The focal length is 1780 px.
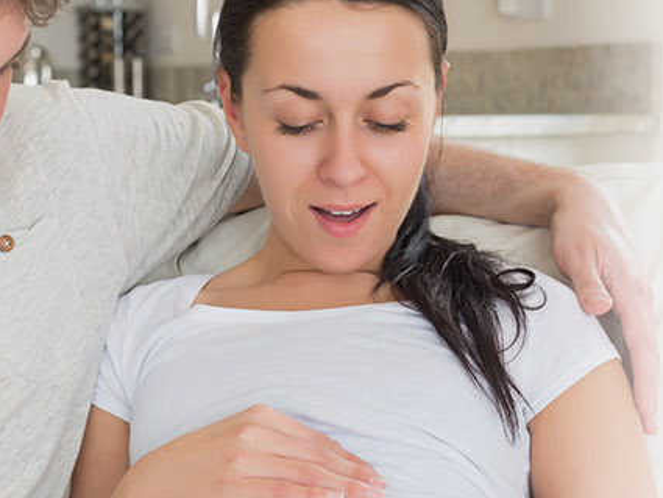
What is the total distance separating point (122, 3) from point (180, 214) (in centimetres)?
369

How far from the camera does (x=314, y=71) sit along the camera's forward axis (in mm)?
1272

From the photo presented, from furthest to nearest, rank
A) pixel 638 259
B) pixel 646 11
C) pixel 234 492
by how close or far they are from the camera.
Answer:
pixel 646 11 > pixel 638 259 > pixel 234 492

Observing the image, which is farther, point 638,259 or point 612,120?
point 612,120

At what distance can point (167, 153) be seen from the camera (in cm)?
143

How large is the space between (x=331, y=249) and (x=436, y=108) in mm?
132

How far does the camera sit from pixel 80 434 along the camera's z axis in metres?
1.32

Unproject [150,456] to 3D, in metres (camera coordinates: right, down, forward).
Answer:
(-0.13, 0.14, 1.23)

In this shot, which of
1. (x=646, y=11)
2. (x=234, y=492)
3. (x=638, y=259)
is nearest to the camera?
(x=234, y=492)

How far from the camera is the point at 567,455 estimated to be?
50.0 inches

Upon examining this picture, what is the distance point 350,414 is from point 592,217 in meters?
0.28

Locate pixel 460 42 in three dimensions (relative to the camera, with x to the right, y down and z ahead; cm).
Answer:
(29, -47, 411)

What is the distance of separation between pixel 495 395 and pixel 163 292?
28 cm

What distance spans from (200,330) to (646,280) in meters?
0.36

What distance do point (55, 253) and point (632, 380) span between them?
0.45 m

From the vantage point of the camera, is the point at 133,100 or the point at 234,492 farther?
the point at 133,100

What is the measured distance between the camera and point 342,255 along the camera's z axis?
1319mm

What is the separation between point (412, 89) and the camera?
128 centimetres

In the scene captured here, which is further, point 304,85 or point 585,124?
point 585,124

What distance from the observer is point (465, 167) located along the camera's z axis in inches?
59.5

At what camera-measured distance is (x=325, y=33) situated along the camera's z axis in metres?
1.27

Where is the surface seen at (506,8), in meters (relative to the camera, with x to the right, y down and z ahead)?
(0.38, -0.53, 3.98)

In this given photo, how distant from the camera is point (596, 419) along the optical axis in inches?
50.2
